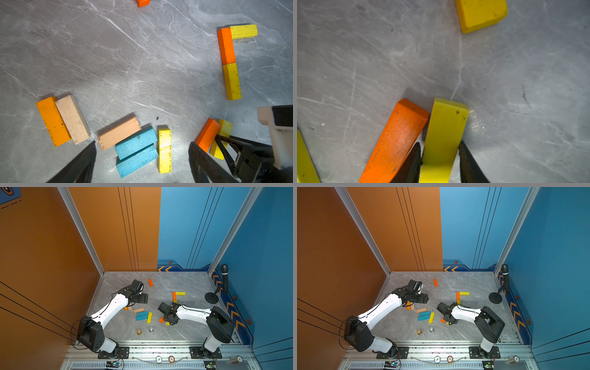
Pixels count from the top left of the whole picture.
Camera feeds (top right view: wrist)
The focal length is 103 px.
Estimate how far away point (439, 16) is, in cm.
8.4
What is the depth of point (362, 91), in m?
0.10
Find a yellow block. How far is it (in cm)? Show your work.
Location: (446, 130)
Endpoints: (425, 139), (458, 147)
Size in pixels = √((458 - 425)² + (147 - 139)²) = 34 px
True size ≈ 2.9 cm
Distance from the camera = focal length · true size / size in pixels = 103 · 2.9 / 34 = 8.8 cm
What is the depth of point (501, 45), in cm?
8.7
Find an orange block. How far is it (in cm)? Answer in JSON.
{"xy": [398, 139], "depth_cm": 8.9}
